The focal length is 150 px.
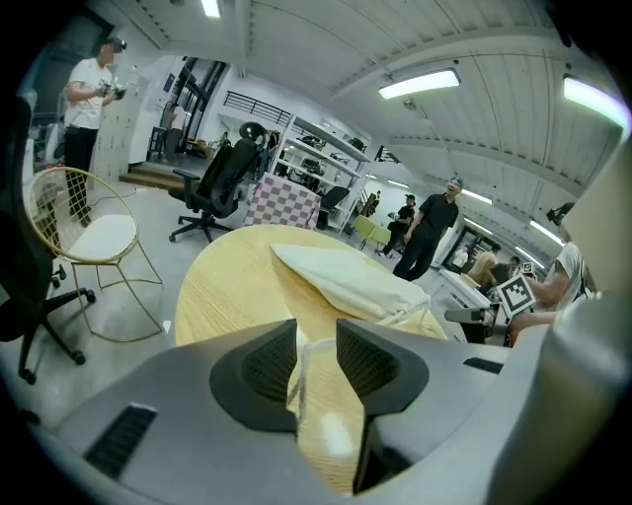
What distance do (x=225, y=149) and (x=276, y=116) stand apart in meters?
7.946

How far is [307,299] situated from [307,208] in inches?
54.08

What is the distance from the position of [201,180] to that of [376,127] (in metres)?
4.085

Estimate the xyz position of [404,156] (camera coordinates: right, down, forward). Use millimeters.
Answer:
(2587, -2748, 3627)

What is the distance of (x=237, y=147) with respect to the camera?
0.864 meters

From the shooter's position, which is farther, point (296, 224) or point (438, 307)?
point (296, 224)

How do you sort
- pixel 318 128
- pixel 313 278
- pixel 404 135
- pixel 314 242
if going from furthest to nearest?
pixel 404 135 > pixel 318 128 > pixel 314 242 > pixel 313 278

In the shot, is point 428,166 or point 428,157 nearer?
point 428,157

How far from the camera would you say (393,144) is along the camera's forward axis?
10.558ft

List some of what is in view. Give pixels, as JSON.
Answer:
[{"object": "white drawstring", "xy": [304, 377]}, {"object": "bag", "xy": [341, 277]}]

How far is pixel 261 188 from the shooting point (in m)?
1.275

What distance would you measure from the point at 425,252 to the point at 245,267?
6.915 feet

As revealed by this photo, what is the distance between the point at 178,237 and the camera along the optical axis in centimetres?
111.9

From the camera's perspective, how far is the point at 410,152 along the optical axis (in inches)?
133.58

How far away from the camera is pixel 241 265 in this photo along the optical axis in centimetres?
23.3

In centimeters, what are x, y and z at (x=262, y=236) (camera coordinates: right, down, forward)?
(-13.1, -3.0, 34.4)

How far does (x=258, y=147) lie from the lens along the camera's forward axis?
1.065 m

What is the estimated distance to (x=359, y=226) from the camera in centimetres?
339.5
